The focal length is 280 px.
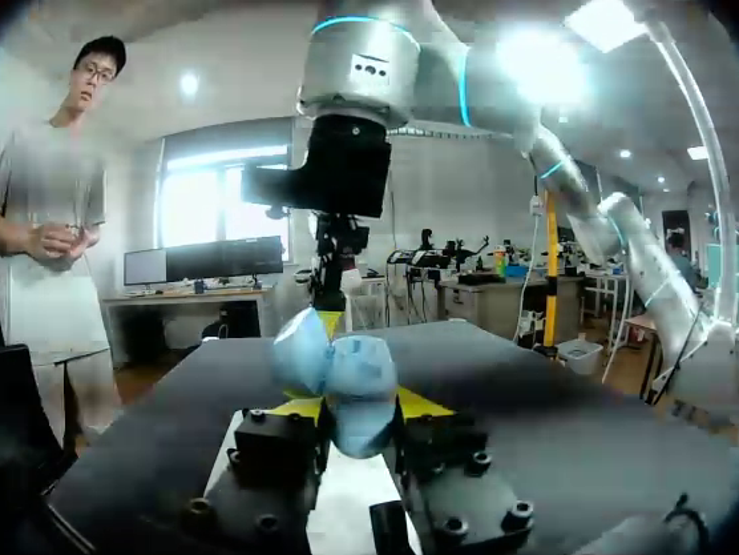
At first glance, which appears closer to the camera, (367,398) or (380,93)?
(367,398)

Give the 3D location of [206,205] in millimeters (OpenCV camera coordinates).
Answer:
(-1710, -769, 2527)

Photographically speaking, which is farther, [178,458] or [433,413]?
[178,458]

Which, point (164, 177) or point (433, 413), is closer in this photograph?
point (433, 413)

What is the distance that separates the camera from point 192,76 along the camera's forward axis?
59.56 inches

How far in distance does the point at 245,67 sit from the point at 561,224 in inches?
152.00

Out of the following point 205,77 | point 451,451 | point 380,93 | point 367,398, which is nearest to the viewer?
point 451,451

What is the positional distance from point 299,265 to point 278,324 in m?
0.610

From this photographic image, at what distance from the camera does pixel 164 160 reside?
233.0cm

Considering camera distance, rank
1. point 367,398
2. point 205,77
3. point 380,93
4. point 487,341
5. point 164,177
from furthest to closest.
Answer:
point 164,177
point 205,77
point 487,341
point 380,93
point 367,398

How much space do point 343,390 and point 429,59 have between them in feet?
0.891

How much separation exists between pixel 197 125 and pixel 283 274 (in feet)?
6.287

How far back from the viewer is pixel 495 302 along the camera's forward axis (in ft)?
5.042

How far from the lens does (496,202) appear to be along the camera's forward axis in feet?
9.761

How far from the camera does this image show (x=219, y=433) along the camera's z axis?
0.248 metres

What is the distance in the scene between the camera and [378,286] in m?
2.551

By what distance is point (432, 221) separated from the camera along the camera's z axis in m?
2.879

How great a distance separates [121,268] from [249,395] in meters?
2.876

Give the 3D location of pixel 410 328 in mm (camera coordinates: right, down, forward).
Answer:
(104, 129, 705)

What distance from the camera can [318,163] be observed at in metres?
0.186

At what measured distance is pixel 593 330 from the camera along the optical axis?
82.79 inches

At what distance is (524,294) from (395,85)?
1.868m

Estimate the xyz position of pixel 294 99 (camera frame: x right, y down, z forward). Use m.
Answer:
(-0.706, -1.725, 2.233)
